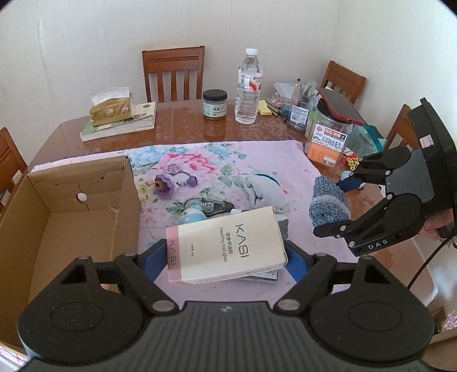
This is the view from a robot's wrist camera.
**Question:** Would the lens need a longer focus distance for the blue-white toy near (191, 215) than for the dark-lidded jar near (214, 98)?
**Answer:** No.

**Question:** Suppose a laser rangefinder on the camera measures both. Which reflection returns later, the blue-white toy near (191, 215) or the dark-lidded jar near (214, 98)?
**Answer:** The dark-lidded jar.

